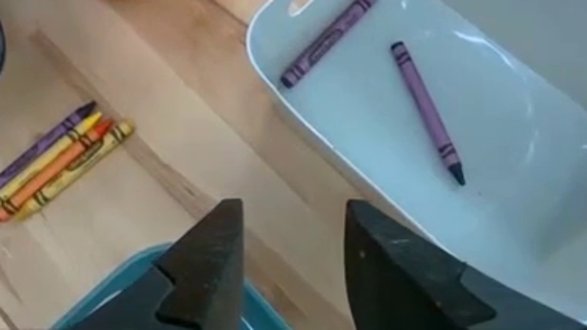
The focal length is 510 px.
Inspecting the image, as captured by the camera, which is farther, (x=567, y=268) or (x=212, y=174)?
(x=212, y=174)

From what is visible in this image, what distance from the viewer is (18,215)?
0.975ft

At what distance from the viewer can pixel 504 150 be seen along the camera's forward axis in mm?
302

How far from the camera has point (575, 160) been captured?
0.980ft

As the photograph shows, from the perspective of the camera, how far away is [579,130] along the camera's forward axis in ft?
0.991

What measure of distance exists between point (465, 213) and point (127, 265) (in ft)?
0.607

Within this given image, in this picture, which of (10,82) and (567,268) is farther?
(10,82)

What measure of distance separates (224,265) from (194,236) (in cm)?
1.3

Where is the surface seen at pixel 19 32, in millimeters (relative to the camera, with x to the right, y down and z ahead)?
(-186, -90, 328)

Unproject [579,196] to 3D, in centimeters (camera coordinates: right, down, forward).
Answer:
(15.6, 1.7, 29.1)

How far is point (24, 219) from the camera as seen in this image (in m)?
0.301

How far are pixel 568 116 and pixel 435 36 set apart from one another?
0.088m

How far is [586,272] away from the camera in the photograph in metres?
0.238

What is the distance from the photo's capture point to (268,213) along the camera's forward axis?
0.987ft

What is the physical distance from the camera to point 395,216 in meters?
0.257

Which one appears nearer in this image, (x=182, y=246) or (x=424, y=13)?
(x=182, y=246)

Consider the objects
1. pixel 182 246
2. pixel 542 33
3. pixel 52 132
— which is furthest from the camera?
pixel 52 132

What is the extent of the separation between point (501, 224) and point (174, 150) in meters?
0.193

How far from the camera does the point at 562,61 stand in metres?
0.290

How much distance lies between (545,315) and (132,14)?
0.320 metres

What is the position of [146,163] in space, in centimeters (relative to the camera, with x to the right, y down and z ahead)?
(-9.1, -0.1, 30.8)

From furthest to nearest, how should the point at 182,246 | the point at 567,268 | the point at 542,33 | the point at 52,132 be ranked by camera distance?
the point at 52,132
the point at 542,33
the point at 567,268
the point at 182,246

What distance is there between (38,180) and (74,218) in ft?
0.104
